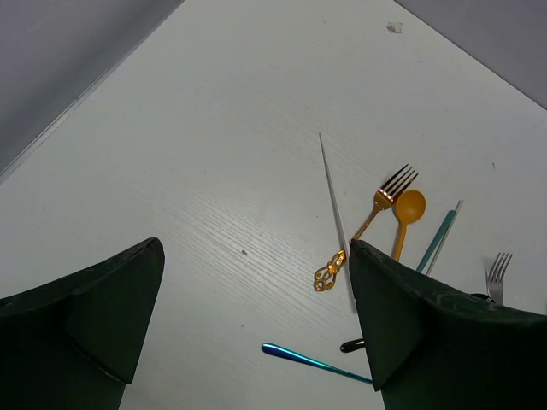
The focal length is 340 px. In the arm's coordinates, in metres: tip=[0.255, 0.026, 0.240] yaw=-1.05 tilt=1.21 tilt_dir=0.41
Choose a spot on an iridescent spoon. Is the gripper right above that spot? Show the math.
Iridescent spoon: at (270, 349)
Spot straight below the gripper: (204, 287)
Error right in the picture ≈ 0.074 m
Error up in the picture ≈ -0.064 m
Picture right, in the arm's axes = (cos(yaw), sin(yaw)) = (cos(-1.05), sin(-1.05)) = (0.498, -0.867)
Picture up, in the arm's axes = (-sin(yaw), cos(yaw)) = (0.867, 0.498)
Move = error right × picture right + error up × picture up = 0.074 × (0.498, -0.867) + (-0.064) × (0.867, 0.498) = (-0.019, -0.096) m
Goal = tip + move = (0.255, 0.026) + (-0.019, -0.096) = (0.236, -0.070) m
Length of the move = √((-0.019)² + (-0.096)²) = 0.098 m
Lined up (within 0.02 m)? 0.098 ≥ 0.02, so no
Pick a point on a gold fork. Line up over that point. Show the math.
Gold fork: at (390, 191)
Spot straight below the gripper: (204, 287)
Error right in the picture ≈ 0.234 m
Error up in the picture ≈ 0.128 m
Picture right, in the arm's axes = (cos(yaw), sin(yaw)) = (cos(-1.05), sin(-1.05)) = (0.498, -0.867)
Picture up, in the arm's axes = (-sin(yaw), cos(yaw)) = (0.867, 0.498)
Move = error right × picture right + error up × picture up = 0.234 × (0.498, -0.867) + 0.128 × (0.867, 0.498) = (0.228, -0.139) m
Goal = tip + move = (0.255, 0.026) + (0.228, -0.139) = (0.483, -0.113) m
Length of the move = √(0.228² + (-0.139)²) = 0.267 m
Lined up to begin with (within 0.02 m)? 0.267 ≥ 0.02, so no
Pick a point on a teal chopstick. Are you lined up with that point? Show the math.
Teal chopstick: at (445, 225)
Spot straight below the gripper: (204, 287)
Error right in the picture ≈ 0.318 m
Error up in the picture ≈ 0.088 m
Picture right, in the arm's axes = (cos(yaw), sin(yaw)) = (cos(-1.05), sin(-1.05)) = (0.498, -0.867)
Picture up, in the arm's axes = (-sin(yaw), cos(yaw)) = (0.867, 0.498)
Move = error right × picture right + error up × picture up = 0.318 × (0.498, -0.867) + 0.088 × (0.867, 0.498) = (0.235, -0.232) m
Goal = tip + move = (0.255, 0.026) + (0.235, -0.232) = (0.490, -0.206) m
Length of the move = √(0.235² + (-0.232)²) = 0.330 m
Lined up (within 0.02 m)? 0.330 ≥ 0.02, so no
